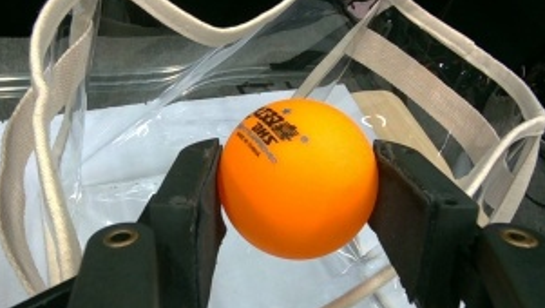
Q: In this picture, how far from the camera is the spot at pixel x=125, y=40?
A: 21.6 cm
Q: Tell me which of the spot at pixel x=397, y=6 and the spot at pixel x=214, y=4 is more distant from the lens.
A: the spot at pixel x=214, y=4
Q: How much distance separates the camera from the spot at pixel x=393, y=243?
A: 8.0 cm
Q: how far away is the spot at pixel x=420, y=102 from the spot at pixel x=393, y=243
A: 25.9 cm
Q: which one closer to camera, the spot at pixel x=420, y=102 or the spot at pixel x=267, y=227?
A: the spot at pixel x=267, y=227
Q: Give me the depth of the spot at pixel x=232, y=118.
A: 41.5 cm
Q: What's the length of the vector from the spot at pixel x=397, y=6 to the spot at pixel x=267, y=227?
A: 26.3 cm
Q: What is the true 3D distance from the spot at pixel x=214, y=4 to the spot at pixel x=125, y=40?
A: 100.5 cm
